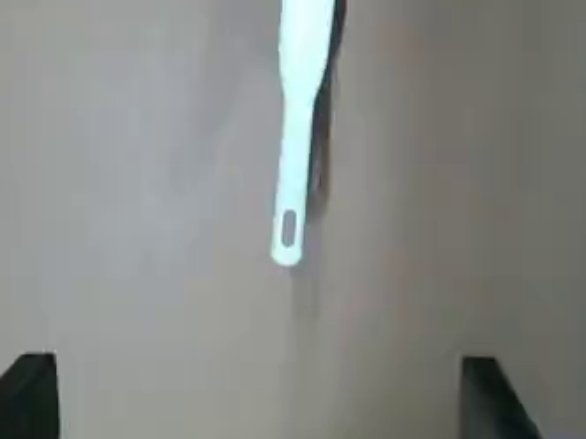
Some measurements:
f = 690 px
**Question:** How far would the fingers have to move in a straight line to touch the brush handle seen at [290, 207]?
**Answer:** approx 370 mm

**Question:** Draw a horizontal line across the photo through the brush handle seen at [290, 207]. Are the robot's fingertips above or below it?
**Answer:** below

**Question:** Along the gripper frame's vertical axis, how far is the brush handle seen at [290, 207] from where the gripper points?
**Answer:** down by 43 mm

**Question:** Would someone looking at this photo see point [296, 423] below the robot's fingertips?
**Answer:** yes

